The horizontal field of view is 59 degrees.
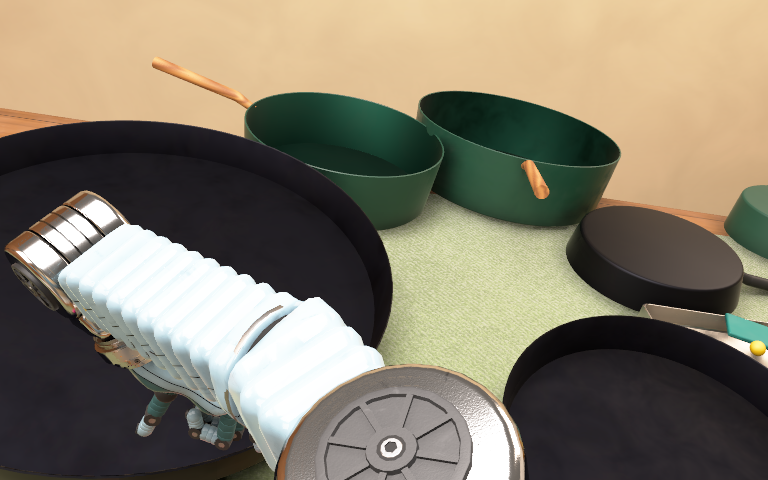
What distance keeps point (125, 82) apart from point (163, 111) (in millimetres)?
152

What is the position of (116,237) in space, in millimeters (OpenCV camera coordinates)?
(-169, -2, 428)

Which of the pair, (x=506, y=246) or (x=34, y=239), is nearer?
(x=34, y=239)

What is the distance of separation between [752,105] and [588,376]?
2102 mm

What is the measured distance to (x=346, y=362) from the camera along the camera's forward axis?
29.9 cm

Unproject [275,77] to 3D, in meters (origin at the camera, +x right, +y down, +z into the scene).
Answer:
(-0.372, -0.557, 2.321)

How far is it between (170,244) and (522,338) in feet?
2.191

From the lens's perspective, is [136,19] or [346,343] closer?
[346,343]

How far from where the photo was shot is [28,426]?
2.189ft

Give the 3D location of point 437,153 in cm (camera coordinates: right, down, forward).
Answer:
(9.9, -16.1, 125.8)

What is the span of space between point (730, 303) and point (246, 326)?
100.1 centimetres

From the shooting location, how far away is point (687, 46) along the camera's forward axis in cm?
237.7

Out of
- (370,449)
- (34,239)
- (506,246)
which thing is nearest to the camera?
(370,449)

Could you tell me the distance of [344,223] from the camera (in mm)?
1011

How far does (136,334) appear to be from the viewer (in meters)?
0.382

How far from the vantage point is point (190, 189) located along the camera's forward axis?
1.020m

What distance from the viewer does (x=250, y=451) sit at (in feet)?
2.118

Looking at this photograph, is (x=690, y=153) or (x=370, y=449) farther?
(x=690, y=153)

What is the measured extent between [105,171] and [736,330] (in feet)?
3.216

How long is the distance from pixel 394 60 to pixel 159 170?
1.429 metres

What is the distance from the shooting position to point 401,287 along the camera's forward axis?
40.23 inches

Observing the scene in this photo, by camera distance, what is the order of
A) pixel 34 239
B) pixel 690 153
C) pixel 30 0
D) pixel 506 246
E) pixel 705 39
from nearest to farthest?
1. pixel 34 239
2. pixel 506 246
3. pixel 30 0
4. pixel 705 39
5. pixel 690 153

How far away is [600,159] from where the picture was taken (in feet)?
4.756
